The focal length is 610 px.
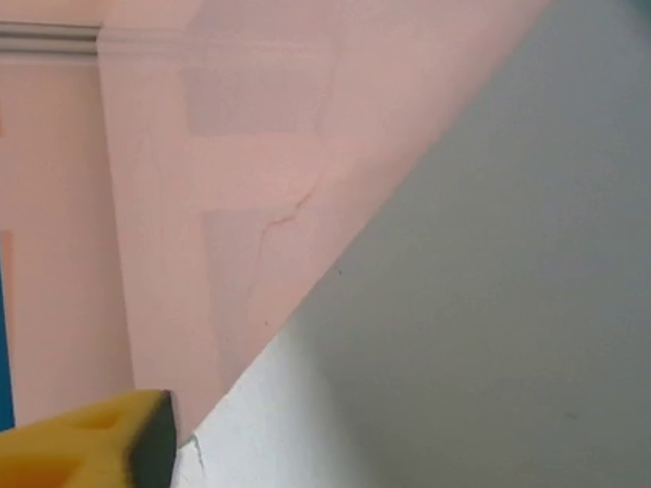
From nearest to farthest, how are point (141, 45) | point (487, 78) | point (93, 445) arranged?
point (93, 445) → point (487, 78) → point (141, 45)

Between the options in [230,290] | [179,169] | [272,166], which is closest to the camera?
[272,166]

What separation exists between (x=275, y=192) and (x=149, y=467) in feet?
0.837

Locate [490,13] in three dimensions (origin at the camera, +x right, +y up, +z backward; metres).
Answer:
(0.052, 0.073, -0.191)

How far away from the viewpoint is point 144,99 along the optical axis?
0.549 m

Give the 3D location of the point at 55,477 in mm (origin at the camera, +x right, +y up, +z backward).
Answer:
(-31, -27, -69)

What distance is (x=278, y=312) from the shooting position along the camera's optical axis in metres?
0.346

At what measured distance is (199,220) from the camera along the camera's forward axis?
449 mm

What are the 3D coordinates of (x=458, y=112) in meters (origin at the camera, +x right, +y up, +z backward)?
(0.045, 0.045, -0.208)

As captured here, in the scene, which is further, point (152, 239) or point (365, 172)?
point (152, 239)

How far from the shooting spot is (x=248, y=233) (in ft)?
1.223

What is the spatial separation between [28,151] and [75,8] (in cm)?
18.3

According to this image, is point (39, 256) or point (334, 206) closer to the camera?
point (334, 206)

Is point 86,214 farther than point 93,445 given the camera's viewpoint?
Yes

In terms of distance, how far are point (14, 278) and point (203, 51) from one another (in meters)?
0.441

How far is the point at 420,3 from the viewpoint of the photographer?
0.713 feet

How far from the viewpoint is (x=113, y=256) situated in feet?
2.482

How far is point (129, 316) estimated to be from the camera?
0.691 m

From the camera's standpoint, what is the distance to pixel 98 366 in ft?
2.398

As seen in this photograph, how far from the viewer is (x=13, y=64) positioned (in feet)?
2.382

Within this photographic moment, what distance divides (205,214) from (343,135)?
0.194 m

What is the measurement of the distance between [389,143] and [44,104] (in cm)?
64.3

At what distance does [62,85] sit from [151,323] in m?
0.358
